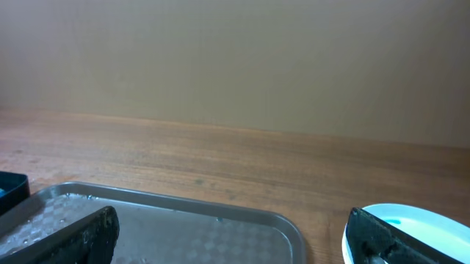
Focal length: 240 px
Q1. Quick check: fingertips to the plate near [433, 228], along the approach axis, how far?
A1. 160 mm in the pointing direction.

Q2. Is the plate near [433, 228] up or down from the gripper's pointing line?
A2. The gripper should go down.

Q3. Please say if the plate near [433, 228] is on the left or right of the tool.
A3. I'm going with right.

